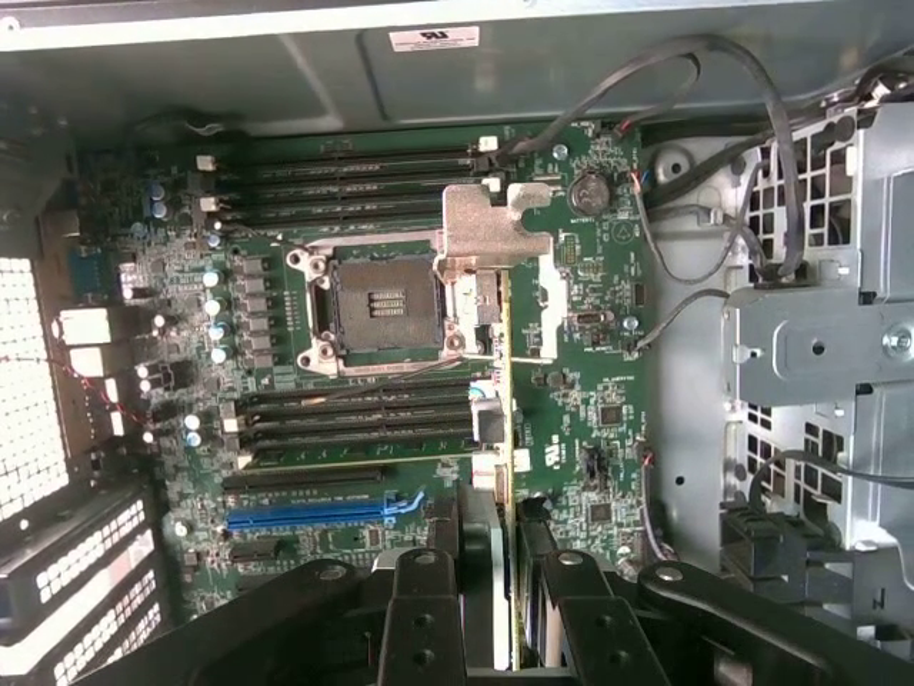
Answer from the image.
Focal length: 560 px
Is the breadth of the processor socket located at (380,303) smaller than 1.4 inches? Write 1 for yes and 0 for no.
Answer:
0
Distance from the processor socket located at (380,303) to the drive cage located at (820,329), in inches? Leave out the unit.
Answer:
8.2
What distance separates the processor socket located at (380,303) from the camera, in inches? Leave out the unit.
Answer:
12.1
